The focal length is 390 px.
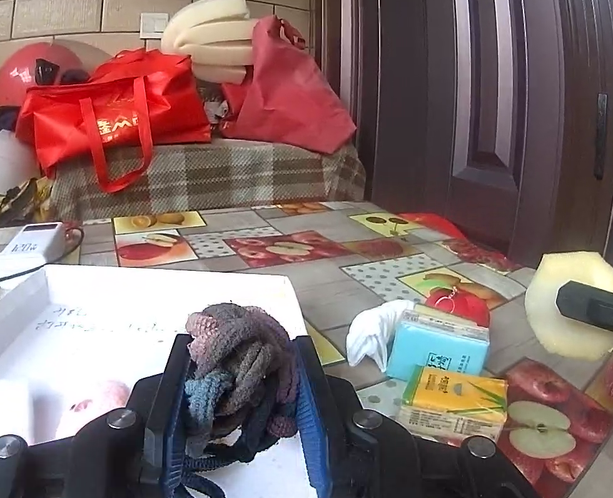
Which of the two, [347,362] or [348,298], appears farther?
[348,298]

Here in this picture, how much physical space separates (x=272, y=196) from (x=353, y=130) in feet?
0.823

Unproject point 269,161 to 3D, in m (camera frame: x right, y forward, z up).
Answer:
(-0.081, 0.857, 0.200)

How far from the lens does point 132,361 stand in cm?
26.5

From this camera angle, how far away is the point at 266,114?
83.8 centimetres

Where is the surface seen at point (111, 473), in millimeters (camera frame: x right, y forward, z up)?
(-34, 55, -42)

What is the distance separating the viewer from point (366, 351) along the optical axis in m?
0.290

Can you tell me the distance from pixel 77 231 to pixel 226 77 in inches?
22.21

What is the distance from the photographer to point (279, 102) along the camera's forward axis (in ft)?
2.729

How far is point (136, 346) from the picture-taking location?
28.6cm

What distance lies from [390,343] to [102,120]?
2.255ft

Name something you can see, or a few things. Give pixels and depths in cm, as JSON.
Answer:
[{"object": "fruit-print tablecloth", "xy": [308, 247], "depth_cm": 57.5}, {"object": "white shallow box", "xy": [8, 328], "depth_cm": 24.9}]

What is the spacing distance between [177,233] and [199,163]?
0.879ft

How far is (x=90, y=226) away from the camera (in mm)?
578

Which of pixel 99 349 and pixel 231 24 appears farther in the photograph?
pixel 231 24

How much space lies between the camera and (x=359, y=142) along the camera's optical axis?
3.360 ft

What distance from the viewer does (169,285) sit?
1.118 ft

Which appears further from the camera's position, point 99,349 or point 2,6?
point 2,6
